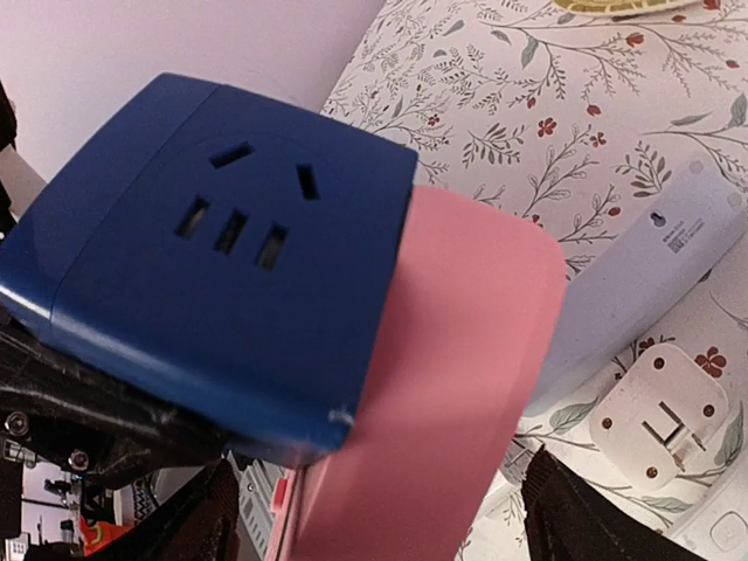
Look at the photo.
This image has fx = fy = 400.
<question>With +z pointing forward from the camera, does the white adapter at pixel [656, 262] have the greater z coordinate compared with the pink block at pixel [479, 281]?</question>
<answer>Yes.</answer>
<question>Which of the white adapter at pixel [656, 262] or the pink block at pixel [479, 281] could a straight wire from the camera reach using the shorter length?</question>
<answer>The pink block.</answer>
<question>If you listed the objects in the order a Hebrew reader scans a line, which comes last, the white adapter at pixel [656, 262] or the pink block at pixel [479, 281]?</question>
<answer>The pink block.</answer>
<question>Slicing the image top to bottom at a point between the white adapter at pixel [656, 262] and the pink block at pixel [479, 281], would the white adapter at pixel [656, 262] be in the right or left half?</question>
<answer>Right.</answer>
